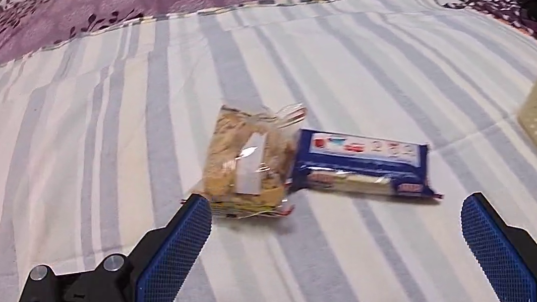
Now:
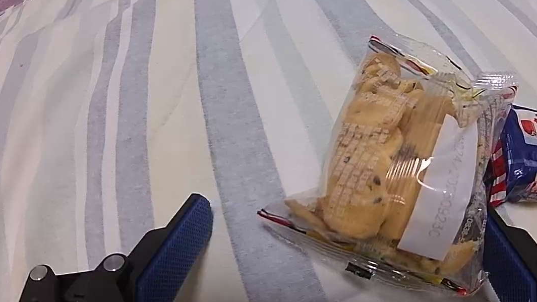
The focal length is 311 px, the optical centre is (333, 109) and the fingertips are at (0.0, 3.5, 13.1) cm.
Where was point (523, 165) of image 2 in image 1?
[304, 164]
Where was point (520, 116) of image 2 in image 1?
[314, 136]
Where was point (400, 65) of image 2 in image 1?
[238, 116]
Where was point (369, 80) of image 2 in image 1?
[220, 128]
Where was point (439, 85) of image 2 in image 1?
[256, 121]
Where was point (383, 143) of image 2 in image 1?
[225, 152]
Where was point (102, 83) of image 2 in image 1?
[92, 124]
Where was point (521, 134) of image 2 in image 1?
[308, 147]
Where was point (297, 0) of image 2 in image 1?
[207, 74]
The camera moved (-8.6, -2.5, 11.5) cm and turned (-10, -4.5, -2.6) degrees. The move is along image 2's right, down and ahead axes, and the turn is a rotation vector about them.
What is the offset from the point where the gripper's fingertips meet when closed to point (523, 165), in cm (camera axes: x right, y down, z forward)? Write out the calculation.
Match in image 1: (304, 164)
Lens distortion: too large to triangulate
Depth by eye ≈ 11.5 cm
Right of the camera ≈ 8.2 cm
Down from the camera ≈ 2.4 cm
Offset = (right, down, depth) - fingertips = (8.2, 2.4, 11.5) - (0.0, 3.5, 13.1) = (8.2, -1.1, -1.6) cm
If I closed now, would that point be between the fingertips? no
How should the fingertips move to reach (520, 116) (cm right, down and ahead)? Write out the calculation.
Match in image 1: (314, 136)
Lens distortion: too large to triangulate
Depth by eye ≈ 13.1 cm
Right of the camera ≈ 9.1 cm
Down from the camera ≈ 0.3 cm
Offset = (right, down, depth) - fingertips = (9.1, 0.3, 13.1) - (0.0, 3.5, 13.1) = (9.1, -3.2, 0.0) cm
If I closed now, would that point be between the fingertips? no
